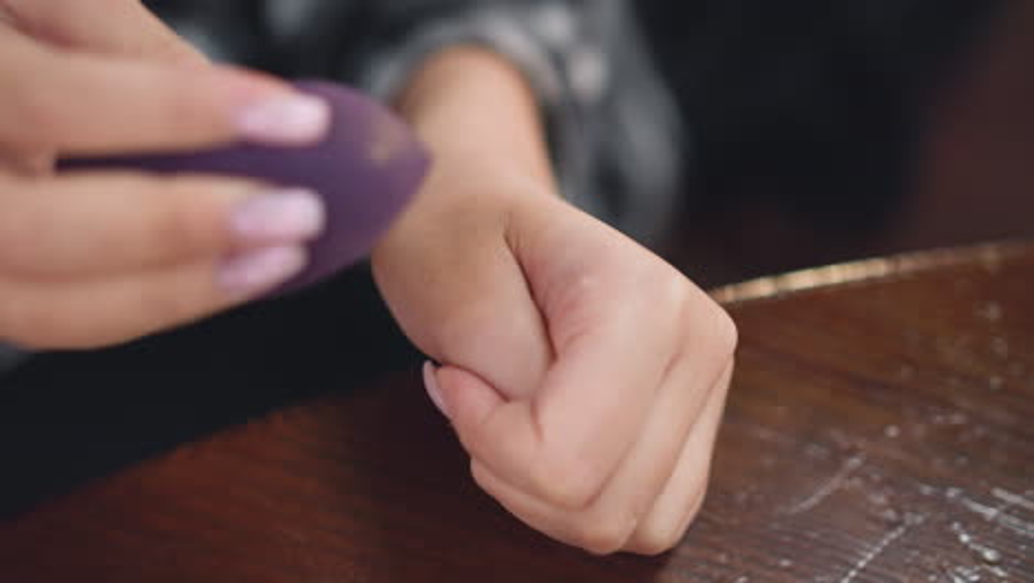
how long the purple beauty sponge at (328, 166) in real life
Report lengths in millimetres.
55
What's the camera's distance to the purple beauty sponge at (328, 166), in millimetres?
236
